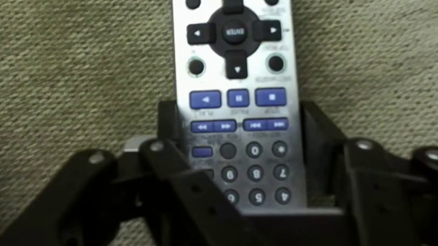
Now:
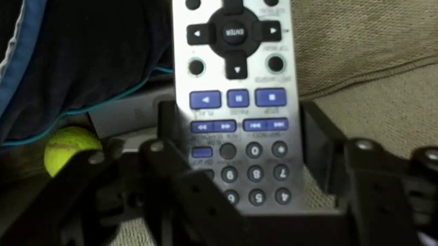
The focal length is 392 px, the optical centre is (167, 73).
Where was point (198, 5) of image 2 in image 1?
moved
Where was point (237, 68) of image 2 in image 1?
moved
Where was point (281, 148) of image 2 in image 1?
moved
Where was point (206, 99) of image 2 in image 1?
moved
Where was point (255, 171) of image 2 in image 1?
moved
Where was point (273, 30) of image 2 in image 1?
moved
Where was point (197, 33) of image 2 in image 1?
moved
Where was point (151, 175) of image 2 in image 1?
on the gripper
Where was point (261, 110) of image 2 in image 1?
moved
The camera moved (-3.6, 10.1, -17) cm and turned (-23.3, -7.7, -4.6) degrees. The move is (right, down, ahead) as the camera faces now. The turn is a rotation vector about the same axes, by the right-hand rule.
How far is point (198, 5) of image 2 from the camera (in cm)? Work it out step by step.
In image 1: it moved, so can't triangulate
Depth ≈ 17.2 cm
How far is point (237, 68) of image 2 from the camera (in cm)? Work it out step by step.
In image 1: it moved, so can't triangulate
Depth ≈ 16.8 cm
